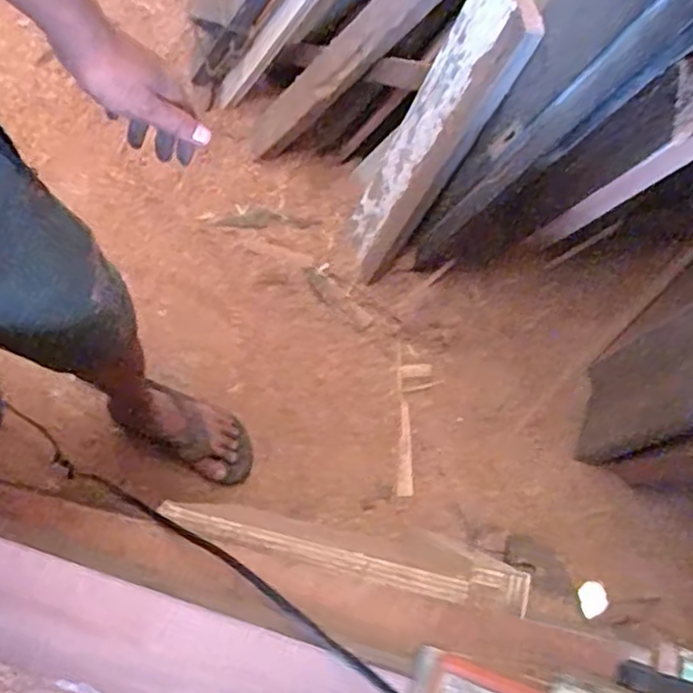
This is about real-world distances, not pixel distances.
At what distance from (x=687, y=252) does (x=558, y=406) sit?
326mm

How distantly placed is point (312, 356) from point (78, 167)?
64.2cm

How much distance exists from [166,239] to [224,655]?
1.10 m

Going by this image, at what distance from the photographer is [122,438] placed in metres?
1.30

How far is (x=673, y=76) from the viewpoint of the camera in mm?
834

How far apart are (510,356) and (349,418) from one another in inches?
12.25

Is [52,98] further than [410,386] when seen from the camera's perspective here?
Yes

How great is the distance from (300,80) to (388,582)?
1.02m

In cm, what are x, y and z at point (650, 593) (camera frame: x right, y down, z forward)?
(49.0, 39.8, 115.4)

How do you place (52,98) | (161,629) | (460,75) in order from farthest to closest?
(52,98) > (460,75) > (161,629)

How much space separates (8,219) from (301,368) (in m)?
0.80

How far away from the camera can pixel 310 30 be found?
4.234 ft

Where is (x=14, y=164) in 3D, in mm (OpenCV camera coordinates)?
(-267, -146, 575)

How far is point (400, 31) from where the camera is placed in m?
1.13

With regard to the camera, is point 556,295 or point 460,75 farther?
point 556,295

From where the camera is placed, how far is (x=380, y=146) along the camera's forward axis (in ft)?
3.92

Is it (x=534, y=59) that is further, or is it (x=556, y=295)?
(x=556, y=295)

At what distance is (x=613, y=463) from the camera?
1090 mm

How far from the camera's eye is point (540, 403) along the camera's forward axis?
1216 mm

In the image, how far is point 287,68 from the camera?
1.35 meters

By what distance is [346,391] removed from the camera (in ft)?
4.36

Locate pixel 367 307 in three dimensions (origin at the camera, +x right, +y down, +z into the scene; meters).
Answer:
(0.039, -0.072, 1.321)

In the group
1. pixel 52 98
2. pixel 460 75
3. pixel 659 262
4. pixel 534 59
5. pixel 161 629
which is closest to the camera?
pixel 161 629
